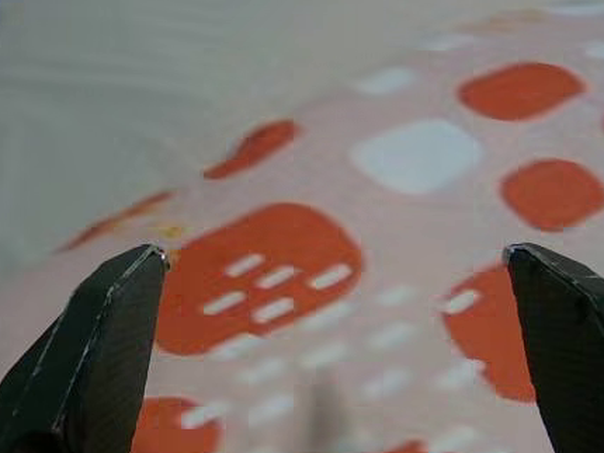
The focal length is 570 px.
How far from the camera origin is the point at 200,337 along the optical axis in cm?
22.1

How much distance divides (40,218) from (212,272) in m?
0.302

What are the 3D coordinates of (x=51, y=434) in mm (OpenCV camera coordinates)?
(-28, 24, 65)

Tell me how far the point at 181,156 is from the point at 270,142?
22.4 centimetres

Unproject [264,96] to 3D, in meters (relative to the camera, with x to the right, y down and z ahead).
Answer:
(-0.037, -0.130, 0.560)

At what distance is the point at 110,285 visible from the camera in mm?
88

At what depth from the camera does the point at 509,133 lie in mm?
275

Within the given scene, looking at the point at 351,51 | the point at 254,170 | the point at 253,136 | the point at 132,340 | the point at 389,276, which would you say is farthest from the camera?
the point at 351,51

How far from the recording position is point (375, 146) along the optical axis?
10.91 inches

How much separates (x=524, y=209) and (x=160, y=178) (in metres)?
0.332

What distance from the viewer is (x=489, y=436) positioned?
189 mm

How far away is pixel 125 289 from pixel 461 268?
0.165 metres

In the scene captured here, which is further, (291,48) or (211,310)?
(291,48)

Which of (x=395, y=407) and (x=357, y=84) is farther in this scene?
(x=357, y=84)

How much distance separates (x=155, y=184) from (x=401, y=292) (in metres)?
0.319

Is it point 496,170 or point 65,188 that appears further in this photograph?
point 65,188

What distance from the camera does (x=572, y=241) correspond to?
234 millimetres

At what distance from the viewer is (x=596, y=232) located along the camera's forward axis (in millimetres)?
237

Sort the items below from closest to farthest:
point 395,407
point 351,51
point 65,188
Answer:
1. point 395,407
2. point 65,188
3. point 351,51

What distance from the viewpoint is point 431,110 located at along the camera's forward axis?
29.1 centimetres

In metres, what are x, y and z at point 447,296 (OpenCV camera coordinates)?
(0.056, 0.027, 0.220)

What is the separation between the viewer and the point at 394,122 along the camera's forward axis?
288mm

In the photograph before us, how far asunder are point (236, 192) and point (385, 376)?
4.66 inches
